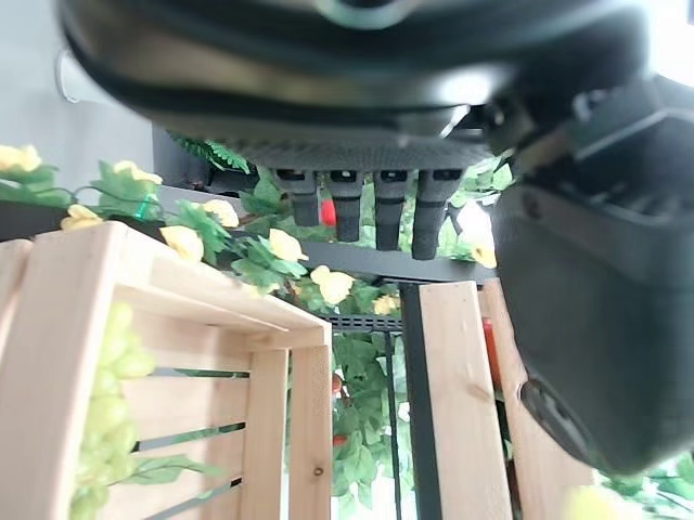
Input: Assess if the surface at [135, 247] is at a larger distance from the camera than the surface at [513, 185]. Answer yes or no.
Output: Yes
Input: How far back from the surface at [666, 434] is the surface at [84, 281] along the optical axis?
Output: 12.7 centimeters
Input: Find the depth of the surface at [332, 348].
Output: 52.4 centimeters
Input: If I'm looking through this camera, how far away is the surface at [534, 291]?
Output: 7.3 centimeters
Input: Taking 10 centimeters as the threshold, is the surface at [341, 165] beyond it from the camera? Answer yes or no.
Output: No
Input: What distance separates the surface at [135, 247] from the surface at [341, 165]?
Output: 18.5 centimeters
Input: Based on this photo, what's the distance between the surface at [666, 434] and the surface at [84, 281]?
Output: 25.0 centimeters
